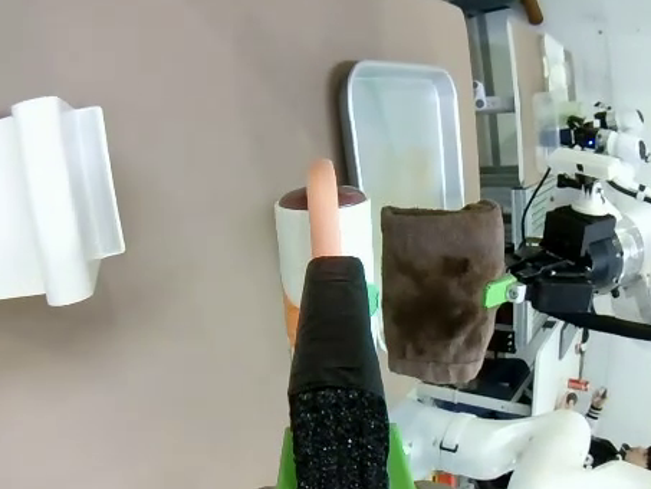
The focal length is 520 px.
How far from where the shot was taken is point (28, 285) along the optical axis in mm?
260

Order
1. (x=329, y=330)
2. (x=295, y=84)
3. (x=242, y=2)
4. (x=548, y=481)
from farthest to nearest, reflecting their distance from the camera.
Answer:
(x=548, y=481)
(x=295, y=84)
(x=242, y=2)
(x=329, y=330)

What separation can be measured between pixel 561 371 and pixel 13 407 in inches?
93.45

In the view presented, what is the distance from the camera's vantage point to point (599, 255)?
1.548ft

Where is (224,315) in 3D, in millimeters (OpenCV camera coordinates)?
(-90, 63, 459)

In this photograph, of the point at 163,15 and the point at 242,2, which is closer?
the point at 163,15

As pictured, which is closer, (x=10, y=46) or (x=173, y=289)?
(x=10, y=46)

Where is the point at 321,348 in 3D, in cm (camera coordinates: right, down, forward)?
(-0.1, 2.2, 11.1)

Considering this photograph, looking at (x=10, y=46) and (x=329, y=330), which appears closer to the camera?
(x=329, y=330)

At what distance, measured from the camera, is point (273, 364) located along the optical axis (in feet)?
1.687

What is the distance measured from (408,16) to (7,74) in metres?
0.570

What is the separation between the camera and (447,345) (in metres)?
0.453

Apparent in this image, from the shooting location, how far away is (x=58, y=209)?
240 millimetres

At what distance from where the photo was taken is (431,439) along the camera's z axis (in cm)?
87.1

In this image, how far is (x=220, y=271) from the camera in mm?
453

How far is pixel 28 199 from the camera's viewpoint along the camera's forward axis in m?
0.236

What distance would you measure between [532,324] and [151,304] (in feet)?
6.009

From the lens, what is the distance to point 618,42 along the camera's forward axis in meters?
2.719

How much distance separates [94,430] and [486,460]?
69.0 centimetres

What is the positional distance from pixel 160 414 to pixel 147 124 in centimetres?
23.7

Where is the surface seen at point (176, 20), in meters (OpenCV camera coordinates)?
(-0.121, -0.188, 0.396)

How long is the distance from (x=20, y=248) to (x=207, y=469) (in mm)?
290

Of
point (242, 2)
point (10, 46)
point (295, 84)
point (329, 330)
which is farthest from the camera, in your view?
point (295, 84)
